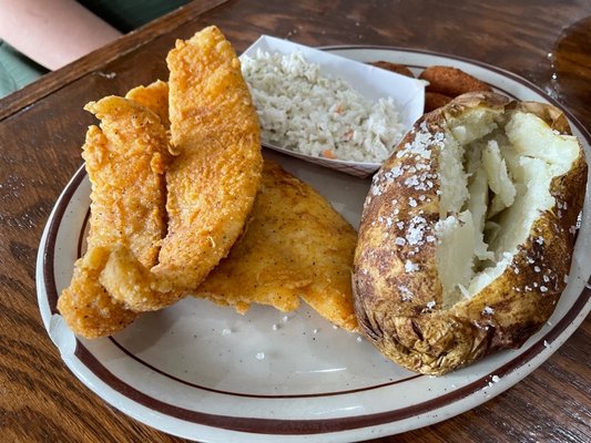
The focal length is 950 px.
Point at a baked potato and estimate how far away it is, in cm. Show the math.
Position in the image: (468, 232)
Edge pixels: (401, 364), (535, 103)
Size in the image = sqrt((535 - 401)^2 + (364 - 103)^2) = 293 px
Physical size: about 13.2 cm
Distance from the camera = focal length * physical size / size in the image = 950 * 13.2 / 293 = 42.8 cm
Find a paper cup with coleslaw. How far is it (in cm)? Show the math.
Position in the image: (329, 104)
Edge pixels: (243, 73), (405, 131)
Size in the image = sqrt((405 - 243)^2 + (131 - 73)^2) = 172 px
Physical size: about 9.9 cm
Distance from the camera = focal length * physical size / size in the image = 950 * 9.9 / 172 = 54.7 cm
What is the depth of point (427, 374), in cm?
43.1
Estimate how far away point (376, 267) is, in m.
0.424
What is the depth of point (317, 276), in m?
0.462
